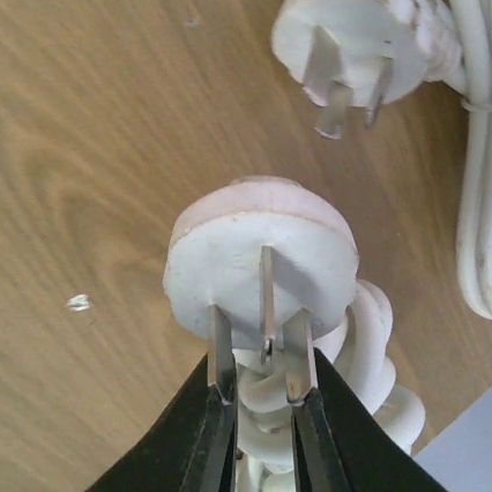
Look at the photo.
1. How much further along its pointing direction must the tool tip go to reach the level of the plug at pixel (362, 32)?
1.2 inches
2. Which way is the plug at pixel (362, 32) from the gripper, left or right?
right
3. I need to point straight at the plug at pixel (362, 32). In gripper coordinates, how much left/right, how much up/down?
right: 0.8 inches, up: 2.5 inches
